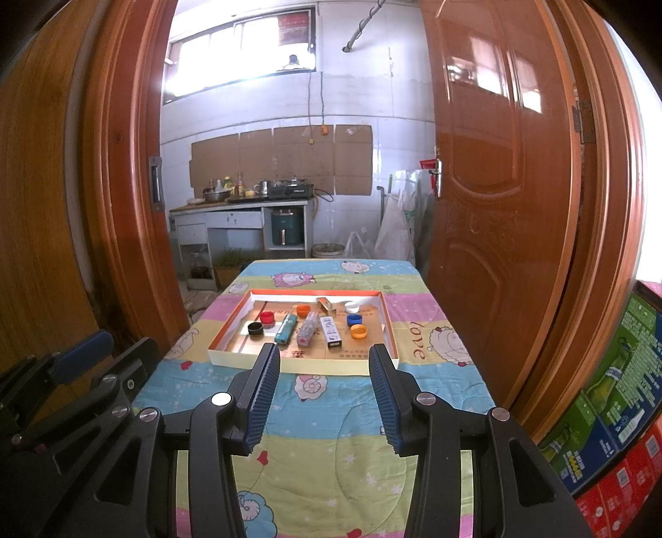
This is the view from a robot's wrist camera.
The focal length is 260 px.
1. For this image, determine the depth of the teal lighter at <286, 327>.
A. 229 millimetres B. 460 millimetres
B
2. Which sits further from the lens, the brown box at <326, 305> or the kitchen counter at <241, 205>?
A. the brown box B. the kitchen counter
B
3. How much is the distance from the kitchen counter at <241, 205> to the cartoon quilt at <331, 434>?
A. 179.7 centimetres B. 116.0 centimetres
A
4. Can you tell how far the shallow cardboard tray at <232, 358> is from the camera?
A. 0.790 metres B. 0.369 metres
B
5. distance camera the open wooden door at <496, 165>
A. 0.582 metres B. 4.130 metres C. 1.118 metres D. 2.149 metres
A
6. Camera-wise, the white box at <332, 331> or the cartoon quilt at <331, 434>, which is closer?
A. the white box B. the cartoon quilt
B
